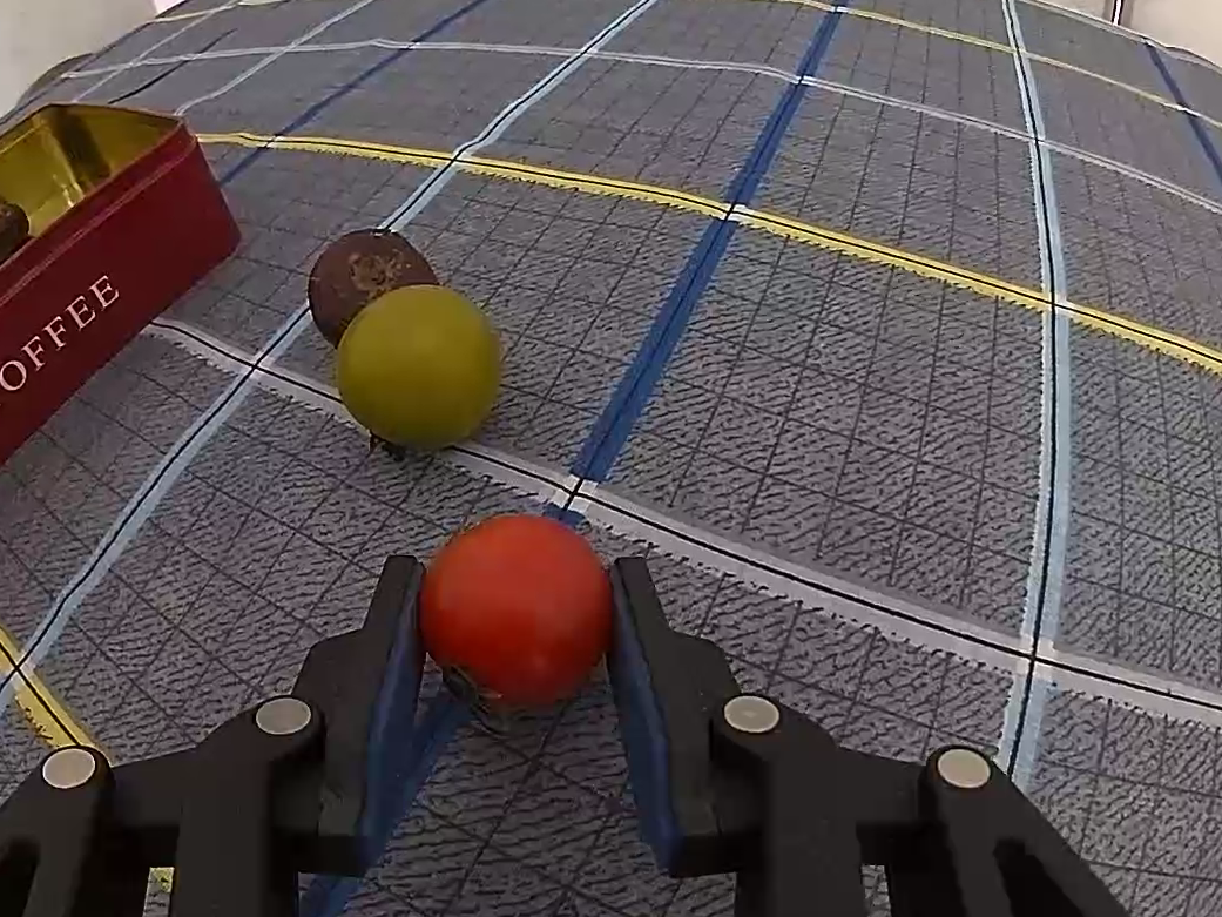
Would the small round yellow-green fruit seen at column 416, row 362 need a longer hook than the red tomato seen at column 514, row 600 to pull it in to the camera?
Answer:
Yes.
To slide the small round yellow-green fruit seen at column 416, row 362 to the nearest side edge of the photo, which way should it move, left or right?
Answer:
Left.
